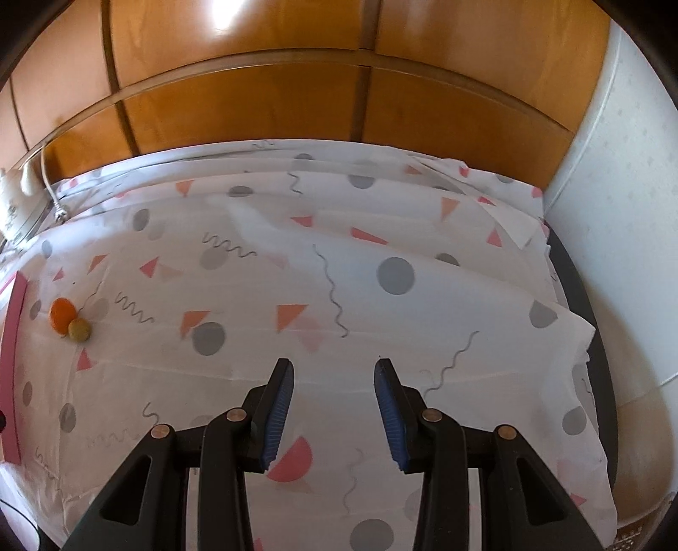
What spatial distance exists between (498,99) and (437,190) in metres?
0.202

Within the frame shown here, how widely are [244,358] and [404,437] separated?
15.2 centimetres

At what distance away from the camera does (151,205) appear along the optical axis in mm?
256

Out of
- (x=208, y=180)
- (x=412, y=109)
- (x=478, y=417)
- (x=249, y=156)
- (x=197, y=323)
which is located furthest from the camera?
(x=249, y=156)

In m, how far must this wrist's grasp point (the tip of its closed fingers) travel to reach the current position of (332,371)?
0.061

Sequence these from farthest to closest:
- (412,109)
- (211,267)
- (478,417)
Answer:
(412,109), (211,267), (478,417)

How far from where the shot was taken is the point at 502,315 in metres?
0.181

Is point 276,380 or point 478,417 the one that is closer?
point 276,380

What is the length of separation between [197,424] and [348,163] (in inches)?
13.66

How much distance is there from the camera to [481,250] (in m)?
0.260

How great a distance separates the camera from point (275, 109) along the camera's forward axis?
0.288m

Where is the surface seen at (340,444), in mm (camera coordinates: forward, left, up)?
(159, -5, -103)

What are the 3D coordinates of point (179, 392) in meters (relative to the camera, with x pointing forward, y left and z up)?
(0.168, 0.119, -0.075)

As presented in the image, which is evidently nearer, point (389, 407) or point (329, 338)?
point (389, 407)

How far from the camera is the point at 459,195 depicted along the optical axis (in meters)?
0.269

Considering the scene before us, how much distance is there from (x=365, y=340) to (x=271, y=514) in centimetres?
15.1

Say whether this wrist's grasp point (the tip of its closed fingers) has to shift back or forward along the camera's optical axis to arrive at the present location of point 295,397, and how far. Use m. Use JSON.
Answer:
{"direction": "forward", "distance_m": 0.046}

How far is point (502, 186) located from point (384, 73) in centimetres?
21.3

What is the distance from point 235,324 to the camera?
0.203 meters

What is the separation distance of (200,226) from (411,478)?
310mm

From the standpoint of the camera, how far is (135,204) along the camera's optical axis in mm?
252

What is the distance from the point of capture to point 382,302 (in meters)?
0.213

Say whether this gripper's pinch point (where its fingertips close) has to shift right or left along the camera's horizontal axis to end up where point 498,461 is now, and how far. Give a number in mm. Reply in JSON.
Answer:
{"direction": "right", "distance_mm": 43}

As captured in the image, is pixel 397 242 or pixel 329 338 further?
pixel 397 242

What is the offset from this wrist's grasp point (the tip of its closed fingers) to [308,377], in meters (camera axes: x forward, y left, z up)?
(0.054, 0.019, -0.023)

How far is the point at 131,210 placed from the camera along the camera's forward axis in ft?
0.828

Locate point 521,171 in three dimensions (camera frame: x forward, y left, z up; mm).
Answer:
(328, -330, 217)
